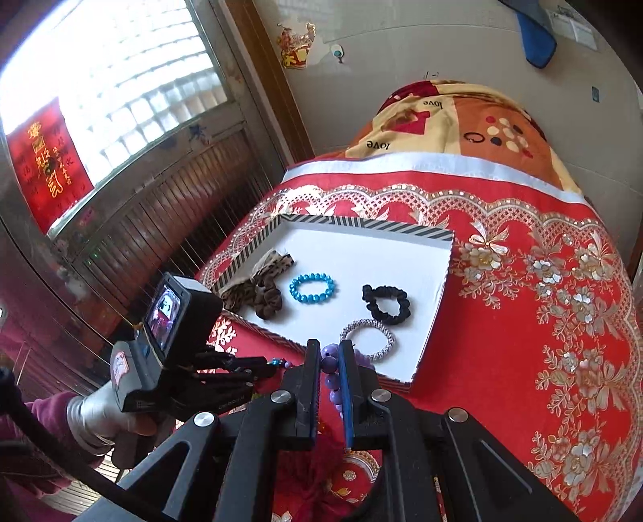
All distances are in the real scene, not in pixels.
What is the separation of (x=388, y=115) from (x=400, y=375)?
63.5cm

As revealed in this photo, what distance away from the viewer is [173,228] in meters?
0.545

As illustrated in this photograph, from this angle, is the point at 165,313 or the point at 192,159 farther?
the point at 192,159

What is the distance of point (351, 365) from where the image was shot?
0.321ft

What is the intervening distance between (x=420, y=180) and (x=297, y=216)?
242 mm

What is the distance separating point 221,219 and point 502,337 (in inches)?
28.40

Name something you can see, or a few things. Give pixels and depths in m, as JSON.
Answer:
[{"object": "patterned blanket", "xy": [462, 117], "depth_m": 0.436}]

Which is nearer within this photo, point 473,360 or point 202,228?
point 473,360

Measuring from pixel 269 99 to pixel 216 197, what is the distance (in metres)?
0.393

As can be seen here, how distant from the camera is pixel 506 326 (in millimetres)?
234

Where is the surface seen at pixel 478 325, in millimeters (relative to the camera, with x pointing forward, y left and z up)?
(249, -183, -48)

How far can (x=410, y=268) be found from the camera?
334 millimetres

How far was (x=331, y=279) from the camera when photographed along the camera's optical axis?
0.353 metres

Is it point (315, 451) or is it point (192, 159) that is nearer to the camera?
point (315, 451)

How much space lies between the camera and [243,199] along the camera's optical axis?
2.373 ft

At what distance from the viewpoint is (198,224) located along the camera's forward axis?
1.992ft

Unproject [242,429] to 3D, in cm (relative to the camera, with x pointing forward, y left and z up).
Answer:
(6.2, 2.4, -4.3)

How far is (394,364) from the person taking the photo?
0.251m
